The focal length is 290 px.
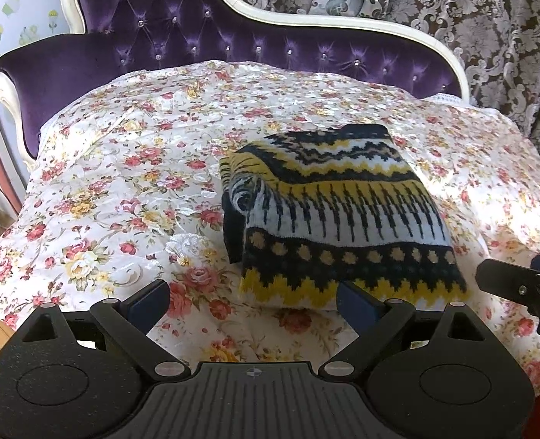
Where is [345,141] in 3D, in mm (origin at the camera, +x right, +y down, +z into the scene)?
(92, -94, 332)

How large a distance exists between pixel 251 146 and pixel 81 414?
0.972 ft

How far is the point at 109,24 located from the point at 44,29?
9.55 inches

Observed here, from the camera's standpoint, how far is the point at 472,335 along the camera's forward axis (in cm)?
7.0

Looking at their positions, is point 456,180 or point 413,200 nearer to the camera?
point 413,200

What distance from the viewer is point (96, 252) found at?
199 millimetres

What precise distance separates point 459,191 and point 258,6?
754 mm

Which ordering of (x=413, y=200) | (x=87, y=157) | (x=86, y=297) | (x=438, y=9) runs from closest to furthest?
1. (x=86, y=297)
2. (x=413, y=200)
3. (x=87, y=157)
4. (x=438, y=9)

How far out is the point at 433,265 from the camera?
0.613 ft

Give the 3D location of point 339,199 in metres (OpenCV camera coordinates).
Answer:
(0.057, -0.016, 0.231)

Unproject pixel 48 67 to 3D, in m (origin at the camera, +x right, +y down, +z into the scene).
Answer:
(-0.511, -0.359, 0.448)

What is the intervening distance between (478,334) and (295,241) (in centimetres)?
13.1

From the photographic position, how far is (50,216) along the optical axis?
0.754 ft

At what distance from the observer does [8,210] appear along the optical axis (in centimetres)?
64.0

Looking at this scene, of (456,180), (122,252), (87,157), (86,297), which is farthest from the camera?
(456,180)

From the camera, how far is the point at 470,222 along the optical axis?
335 millimetres

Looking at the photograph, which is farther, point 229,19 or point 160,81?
point 229,19

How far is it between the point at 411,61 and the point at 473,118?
0.251 metres

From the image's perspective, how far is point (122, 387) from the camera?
4.9 centimetres

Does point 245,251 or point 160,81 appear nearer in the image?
point 245,251

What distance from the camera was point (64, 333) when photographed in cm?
6.3

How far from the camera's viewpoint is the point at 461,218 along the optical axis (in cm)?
32.8

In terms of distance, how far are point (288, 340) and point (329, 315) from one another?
3.6cm
